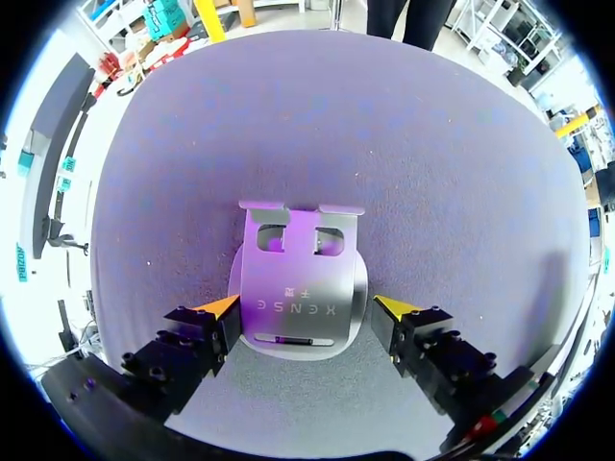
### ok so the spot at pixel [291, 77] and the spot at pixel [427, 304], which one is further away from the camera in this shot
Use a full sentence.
Of the spot at pixel [291, 77] and the spot at pixel [427, 304], the one farther from the camera is the spot at pixel [291, 77].

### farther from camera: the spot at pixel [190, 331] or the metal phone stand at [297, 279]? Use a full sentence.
Seen from the camera, of the spot at pixel [190, 331] and the metal phone stand at [297, 279] the further one is the metal phone stand at [297, 279].

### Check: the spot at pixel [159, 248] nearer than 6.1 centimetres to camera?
no

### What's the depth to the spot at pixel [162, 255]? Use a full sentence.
In camera coordinates, the spot at pixel [162, 255] has a depth of 11.7 centimetres.

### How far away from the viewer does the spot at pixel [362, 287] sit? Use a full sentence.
The distance between the camera and the spot at pixel [362, 287] comes out to 11.4 centimetres.

